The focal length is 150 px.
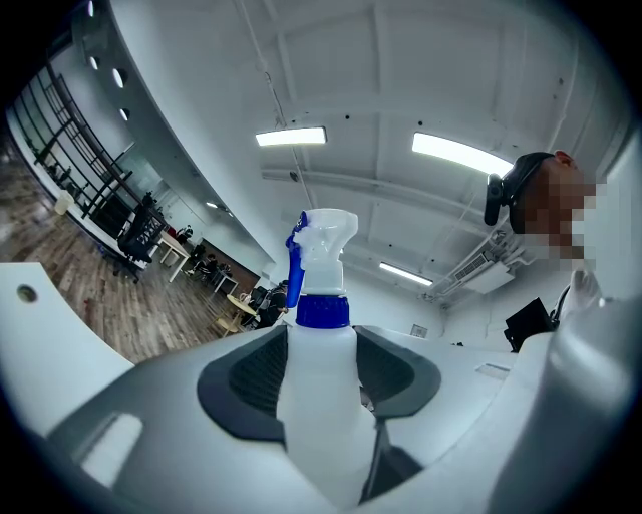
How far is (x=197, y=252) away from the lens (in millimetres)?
5184

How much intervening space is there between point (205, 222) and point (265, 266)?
3.569 m

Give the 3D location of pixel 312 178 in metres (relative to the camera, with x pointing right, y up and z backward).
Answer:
(-0.151, 1.568, -2.951)

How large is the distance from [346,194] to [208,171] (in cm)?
279.4

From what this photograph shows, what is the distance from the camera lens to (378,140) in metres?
1.765

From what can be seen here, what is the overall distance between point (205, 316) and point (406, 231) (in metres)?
4.300

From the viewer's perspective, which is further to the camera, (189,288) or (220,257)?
(220,257)

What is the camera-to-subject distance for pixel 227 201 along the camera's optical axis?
2.952m

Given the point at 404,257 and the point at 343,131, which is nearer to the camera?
the point at 343,131

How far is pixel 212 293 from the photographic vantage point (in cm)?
401.2

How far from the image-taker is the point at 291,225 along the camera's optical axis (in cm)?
455.1

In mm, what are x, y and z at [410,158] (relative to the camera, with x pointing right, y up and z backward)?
(1275, 1335, -1717)

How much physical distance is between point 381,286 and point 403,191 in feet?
9.021

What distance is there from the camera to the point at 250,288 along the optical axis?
15.637 feet

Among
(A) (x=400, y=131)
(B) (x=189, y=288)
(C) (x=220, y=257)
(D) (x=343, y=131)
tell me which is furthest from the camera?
(C) (x=220, y=257)

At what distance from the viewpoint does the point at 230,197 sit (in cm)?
298.0

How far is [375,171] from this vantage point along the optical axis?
2.186m

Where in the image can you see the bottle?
(321,423)
